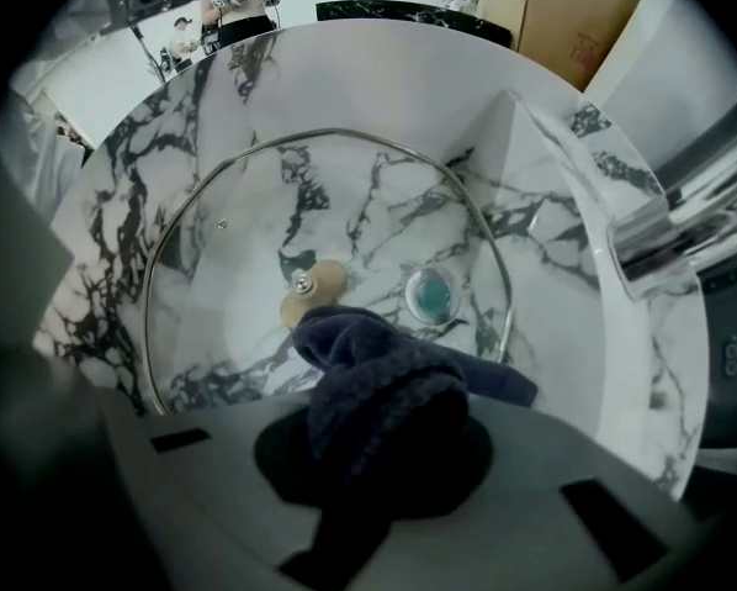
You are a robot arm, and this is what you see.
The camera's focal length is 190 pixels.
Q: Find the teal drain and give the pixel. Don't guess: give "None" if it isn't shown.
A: <429, 294>
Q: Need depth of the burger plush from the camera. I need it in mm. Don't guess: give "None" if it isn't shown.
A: None
